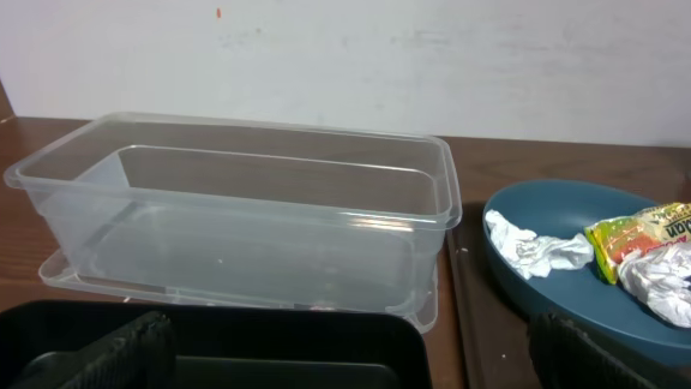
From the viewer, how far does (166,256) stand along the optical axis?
0.300 m

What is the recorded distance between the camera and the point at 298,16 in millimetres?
537

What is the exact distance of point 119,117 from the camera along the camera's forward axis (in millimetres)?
371

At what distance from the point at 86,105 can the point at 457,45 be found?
58.0cm

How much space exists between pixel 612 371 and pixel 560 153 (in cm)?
58.7

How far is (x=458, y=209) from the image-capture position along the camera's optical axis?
0.822 ft

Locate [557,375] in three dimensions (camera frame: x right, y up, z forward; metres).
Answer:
(0.046, -0.040, 0.084)

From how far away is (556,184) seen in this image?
394mm

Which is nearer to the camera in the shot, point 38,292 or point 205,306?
point 205,306

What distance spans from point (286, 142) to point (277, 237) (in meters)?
0.126

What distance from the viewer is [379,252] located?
265 millimetres

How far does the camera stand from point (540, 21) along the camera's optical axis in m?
0.522

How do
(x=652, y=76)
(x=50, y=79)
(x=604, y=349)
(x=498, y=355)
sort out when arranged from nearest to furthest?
(x=604, y=349) → (x=498, y=355) → (x=652, y=76) → (x=50, y=79)

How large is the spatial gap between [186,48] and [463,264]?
19.17 inches

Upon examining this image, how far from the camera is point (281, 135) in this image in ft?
1.200

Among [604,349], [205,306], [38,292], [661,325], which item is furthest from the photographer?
[38,292]

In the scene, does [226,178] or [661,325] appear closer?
[661,325]

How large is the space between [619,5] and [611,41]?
45 millimetres

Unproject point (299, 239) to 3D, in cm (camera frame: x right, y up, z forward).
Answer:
(-3.2, -3.1, 26.9)

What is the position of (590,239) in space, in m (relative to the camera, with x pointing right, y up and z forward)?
(0.222, -0.041, 0.348)

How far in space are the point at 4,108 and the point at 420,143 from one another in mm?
677

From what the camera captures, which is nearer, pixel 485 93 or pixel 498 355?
pixel 498 355

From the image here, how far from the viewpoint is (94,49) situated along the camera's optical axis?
0.577m
